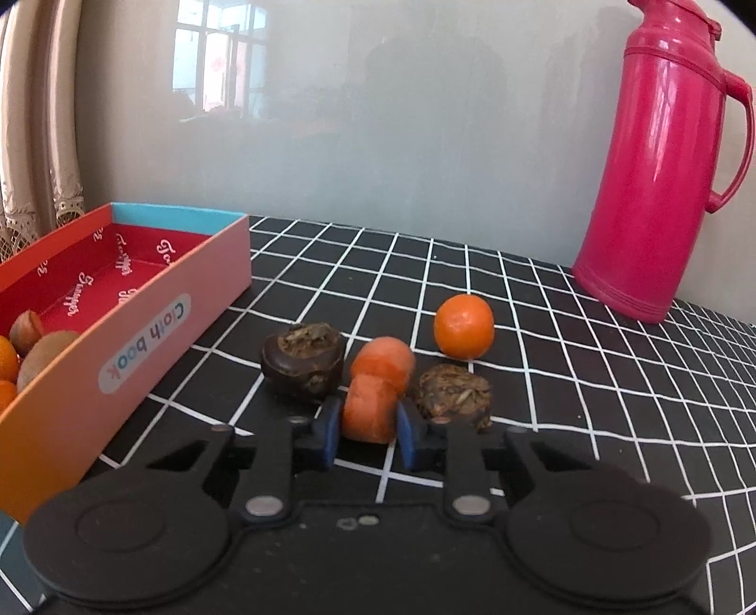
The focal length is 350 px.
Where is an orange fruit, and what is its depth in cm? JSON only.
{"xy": [463, 323], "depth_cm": 20.5}
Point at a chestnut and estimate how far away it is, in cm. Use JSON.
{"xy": [303, 359], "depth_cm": 17.3}
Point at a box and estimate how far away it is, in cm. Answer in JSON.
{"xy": [148, 265], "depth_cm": 28.1}
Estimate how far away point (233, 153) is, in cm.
41.8
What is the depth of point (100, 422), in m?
0.128
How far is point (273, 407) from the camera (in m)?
0.177
